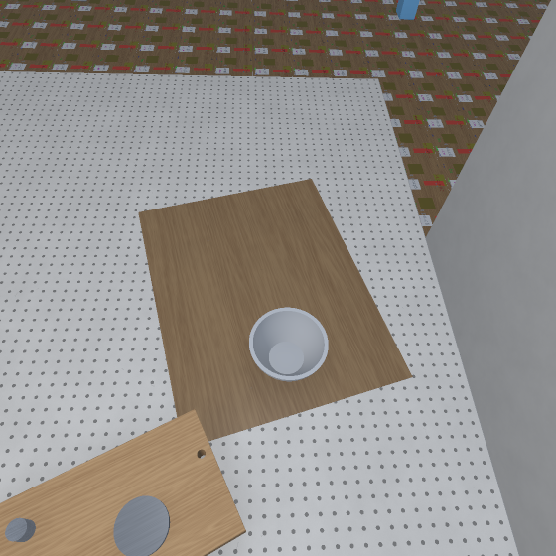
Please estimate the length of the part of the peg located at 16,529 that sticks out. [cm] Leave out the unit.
1.8
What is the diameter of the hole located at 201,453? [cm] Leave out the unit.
0.9
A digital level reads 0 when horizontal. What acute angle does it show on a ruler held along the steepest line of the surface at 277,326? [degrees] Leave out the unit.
66
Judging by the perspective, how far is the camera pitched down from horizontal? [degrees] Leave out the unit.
56
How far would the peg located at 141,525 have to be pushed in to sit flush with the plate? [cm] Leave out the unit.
0.6
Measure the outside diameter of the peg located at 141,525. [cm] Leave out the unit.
5.0
